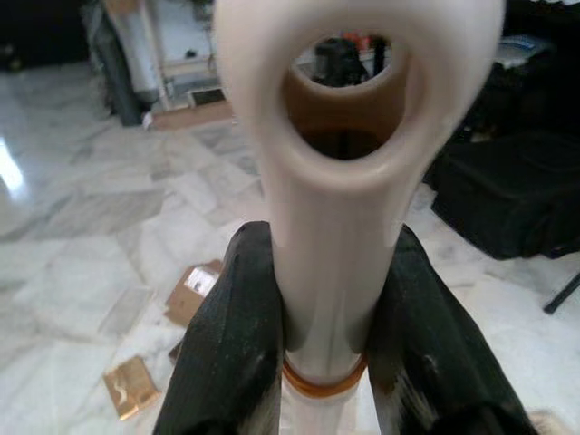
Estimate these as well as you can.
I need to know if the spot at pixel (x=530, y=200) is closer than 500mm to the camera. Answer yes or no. no
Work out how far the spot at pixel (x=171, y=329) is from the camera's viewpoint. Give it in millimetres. It's about 983mm away.
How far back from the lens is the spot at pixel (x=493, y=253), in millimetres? Depth: 1131mm.
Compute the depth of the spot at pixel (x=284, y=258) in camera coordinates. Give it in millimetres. Its depth is about 63mm.
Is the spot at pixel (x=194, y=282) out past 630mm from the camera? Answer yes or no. yes
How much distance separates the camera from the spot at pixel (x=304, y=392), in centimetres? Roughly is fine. 9cm from the camera.
